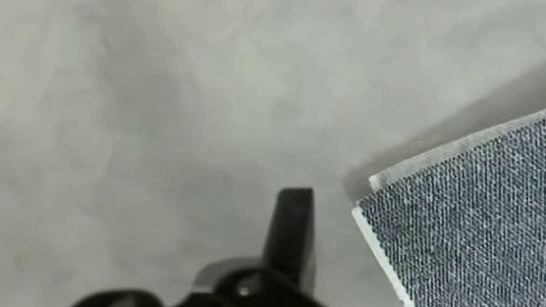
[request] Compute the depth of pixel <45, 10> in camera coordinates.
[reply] 21.0 in
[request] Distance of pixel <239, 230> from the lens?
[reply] 21.7 in
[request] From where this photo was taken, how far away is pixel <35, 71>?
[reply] 21.6 in
